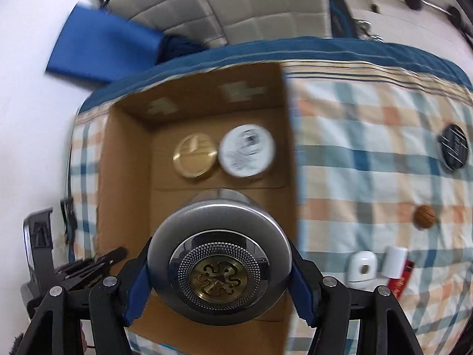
Tell me if the gold tin at 195,158 would slide into a 3 cm opening without touching the sides. (Y/N)
Answer: N
Would you say the white tin at 247,154 or the gold tin at 195,158 is farther from the camera?
Answer: the gold tin
Pick the nearer of the open cardboard box and the blue cushion.
Answer: the open cardboard box
In this picture, how far from the camera is the plaid bedspread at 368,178? In centimeters, please.
Answer: 23.8 cm
